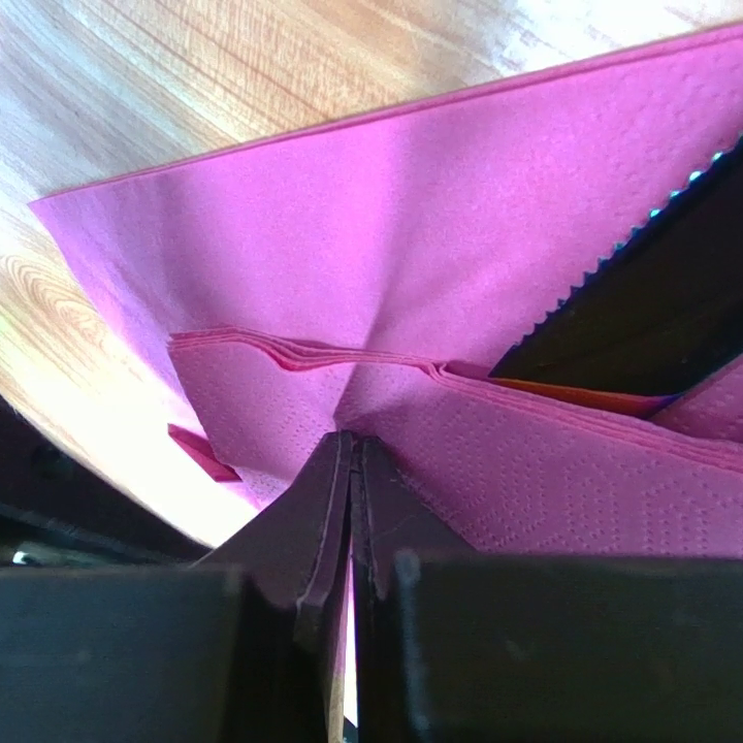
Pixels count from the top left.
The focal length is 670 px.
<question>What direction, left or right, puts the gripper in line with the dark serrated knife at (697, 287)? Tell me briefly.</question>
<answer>To center on the dark serrated knife at (697, 287), the arm must translate right.</answer>
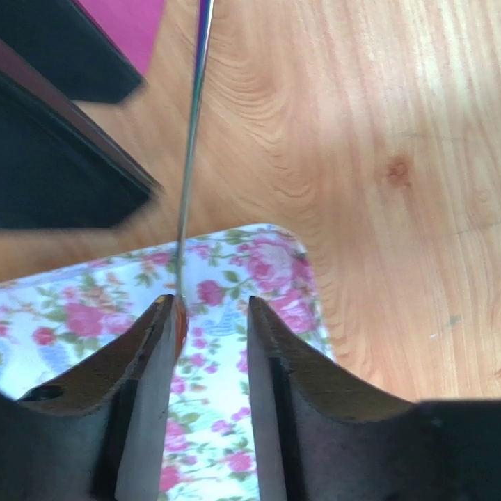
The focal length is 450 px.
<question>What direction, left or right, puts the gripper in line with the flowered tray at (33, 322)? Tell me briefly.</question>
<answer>To center on the flowered tray at (33, 322), the arm must translate left.</answer>
